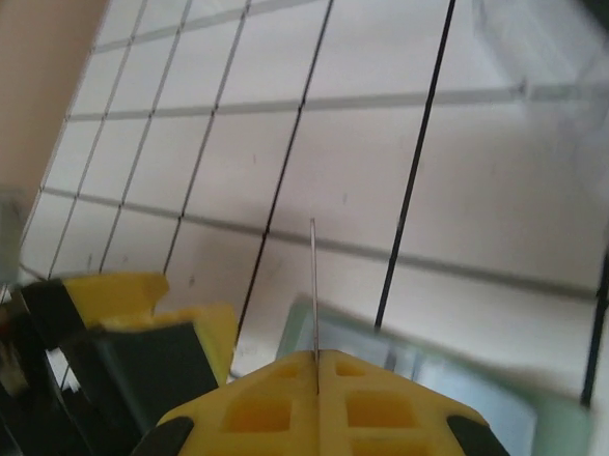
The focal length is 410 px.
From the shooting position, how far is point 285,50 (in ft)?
1.096

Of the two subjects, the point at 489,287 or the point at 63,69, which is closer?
the point at 489,287

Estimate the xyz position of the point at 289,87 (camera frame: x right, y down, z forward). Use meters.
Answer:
(-0.011, -0.110, 0.320)

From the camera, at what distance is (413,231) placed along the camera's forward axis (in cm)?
23.3

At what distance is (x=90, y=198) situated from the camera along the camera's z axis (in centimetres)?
45.6

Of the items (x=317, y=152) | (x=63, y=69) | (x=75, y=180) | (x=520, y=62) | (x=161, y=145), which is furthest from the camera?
(x=63, y=69)

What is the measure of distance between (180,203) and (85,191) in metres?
0.176

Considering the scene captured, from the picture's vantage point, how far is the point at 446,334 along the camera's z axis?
0.685ft

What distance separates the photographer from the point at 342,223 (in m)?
0.261

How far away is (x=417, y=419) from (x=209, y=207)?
295 mm

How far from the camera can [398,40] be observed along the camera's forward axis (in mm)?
272

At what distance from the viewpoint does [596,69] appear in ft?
0.652

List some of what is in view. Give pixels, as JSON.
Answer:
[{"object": "card holder", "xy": [476, 401]}]

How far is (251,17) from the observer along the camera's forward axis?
373mm

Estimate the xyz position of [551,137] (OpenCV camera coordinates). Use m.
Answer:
(0.124, -0.046, 0.203)

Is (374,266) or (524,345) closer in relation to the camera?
(524,345)

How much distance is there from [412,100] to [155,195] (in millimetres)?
251

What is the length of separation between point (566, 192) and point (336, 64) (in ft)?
0.586
